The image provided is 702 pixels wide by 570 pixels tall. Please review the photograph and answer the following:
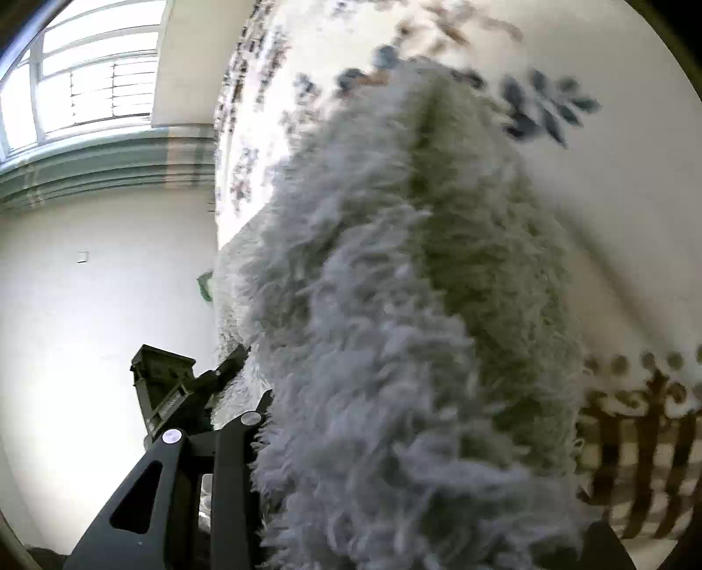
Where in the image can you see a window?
[88,79]

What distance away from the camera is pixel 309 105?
1.001 feet

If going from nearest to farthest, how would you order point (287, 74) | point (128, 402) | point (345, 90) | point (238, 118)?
point (345, 90), point (287, 74), point (238, 118), point (128, 402)

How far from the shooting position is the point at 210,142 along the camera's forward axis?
153.6 cm

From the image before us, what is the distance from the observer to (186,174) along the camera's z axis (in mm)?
1709

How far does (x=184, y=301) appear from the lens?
1.717 meters

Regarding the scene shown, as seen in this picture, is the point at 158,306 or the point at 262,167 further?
the point at 158,306

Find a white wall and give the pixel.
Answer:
(88,307)

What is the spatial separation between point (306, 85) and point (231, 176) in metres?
0.542

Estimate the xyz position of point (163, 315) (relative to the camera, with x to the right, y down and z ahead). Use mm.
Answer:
(-1333, 133, 1593)

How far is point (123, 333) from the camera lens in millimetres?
1369

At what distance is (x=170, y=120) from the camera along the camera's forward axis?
1.287 meters

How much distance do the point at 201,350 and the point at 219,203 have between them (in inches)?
45.81

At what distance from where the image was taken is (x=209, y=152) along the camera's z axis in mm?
1609

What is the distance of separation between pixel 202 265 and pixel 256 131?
5.424 feet

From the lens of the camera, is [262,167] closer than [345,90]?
No

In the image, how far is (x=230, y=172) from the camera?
30.07 inches

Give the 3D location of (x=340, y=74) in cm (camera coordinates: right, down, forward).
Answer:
(-1.1, -26.6, 24.1)

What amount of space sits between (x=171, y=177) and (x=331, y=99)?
6.982 ft
